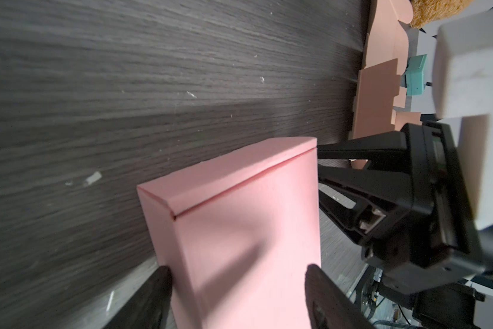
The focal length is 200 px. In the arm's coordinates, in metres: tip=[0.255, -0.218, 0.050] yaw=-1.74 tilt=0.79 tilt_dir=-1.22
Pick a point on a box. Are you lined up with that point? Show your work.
Box: at (232, 211)
Going straight down, the gripper lands at: (234, 279)
Offset right in the picture: about -0.002 m
Offset up in the picture: about 0.032 m
Picture right, in the arm's axes = (cos(yaw), sin(yaw)) = (cos(-1.74), sin(-1.74)) = (-0.168, -0.986)
Picture up, in the arm's axes = (-sin(yaw), cos(yaw)) = (0.986, -0.168)
Move = offset right * picture right + offset up * picture up = -0.002 * (-0.168, -0.986) + 0.032 * (0.986, -0.168) = (0.032, -0.003) m
Goal = tip + move = (0.255, -0.218) + (0.032, -0.003) = (0.287, -0.221) m
Distance to move = sqrt(0.032^2 + (-0.003)^2) = 0.032 m
Lined up (within 0.02 m)? 0.032 >= 0.02, so no
